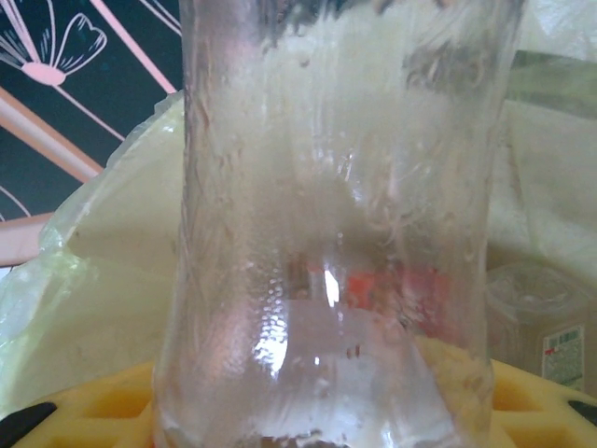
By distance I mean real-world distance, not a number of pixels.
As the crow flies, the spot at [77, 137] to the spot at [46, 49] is 3.8 inches.
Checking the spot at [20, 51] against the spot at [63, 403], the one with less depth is the spot at [63, 403].
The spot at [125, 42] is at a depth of 10.3 inches.
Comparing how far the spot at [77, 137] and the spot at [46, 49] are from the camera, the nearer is the spot at [46, 49].
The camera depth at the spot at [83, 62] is 10.9 inches.
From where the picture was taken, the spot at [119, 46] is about 10.4 inches away.
